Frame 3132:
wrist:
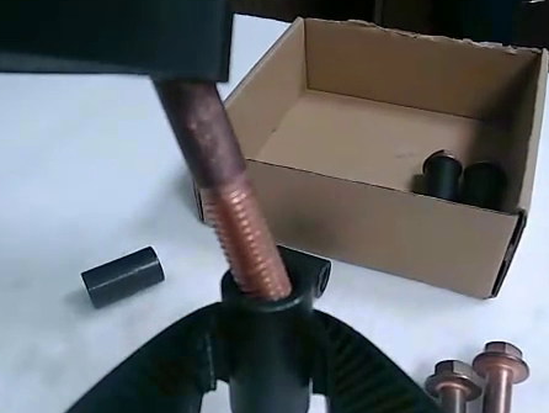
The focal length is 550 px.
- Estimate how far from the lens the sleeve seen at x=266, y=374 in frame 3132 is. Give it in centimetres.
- 12.0cm
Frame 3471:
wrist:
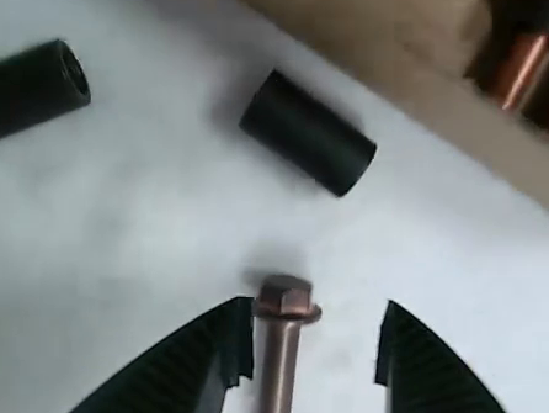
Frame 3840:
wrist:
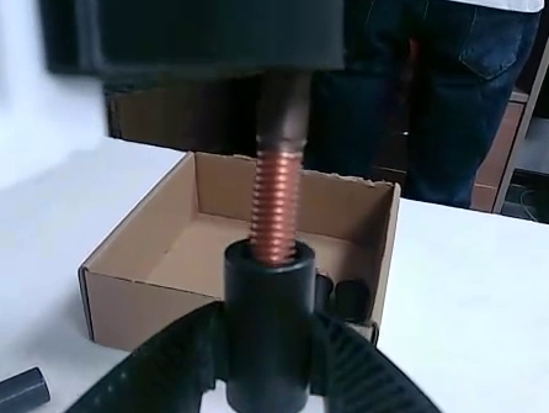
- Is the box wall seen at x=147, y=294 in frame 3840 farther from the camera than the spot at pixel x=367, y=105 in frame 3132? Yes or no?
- no
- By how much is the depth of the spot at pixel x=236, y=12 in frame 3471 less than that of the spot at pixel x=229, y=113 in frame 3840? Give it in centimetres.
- 158.7cm
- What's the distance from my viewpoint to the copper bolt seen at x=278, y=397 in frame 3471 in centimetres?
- 15.6cm
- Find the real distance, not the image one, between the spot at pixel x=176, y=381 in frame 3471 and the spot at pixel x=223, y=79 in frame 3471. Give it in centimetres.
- 8.5cm
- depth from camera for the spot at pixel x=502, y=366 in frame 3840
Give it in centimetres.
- 30.7cm
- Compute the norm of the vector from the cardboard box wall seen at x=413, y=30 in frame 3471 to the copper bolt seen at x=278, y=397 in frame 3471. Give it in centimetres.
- 10.8cm
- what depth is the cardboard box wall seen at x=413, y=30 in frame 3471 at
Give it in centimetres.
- 15.0cm
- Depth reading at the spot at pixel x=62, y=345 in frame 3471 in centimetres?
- 16.1cm
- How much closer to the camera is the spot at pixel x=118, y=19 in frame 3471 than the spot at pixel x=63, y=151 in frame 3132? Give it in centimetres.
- 20.3cm
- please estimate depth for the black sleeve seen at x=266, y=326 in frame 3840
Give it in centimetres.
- 11.8cm
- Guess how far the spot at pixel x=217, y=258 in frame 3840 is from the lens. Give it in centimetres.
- 38.1cm
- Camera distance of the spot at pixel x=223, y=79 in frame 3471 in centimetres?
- 15.4cm
